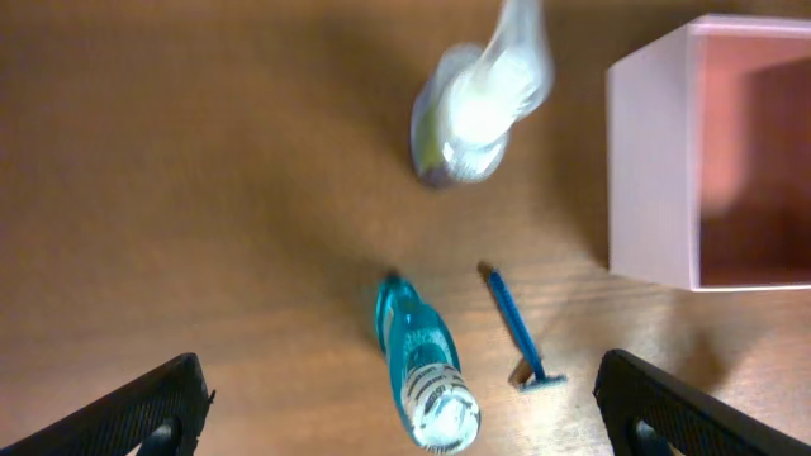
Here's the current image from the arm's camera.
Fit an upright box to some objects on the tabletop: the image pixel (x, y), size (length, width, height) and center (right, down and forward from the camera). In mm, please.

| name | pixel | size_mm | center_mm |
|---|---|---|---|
| blue razor | [504, 300] | [111, 37, 19] | [100, 87, 358] |

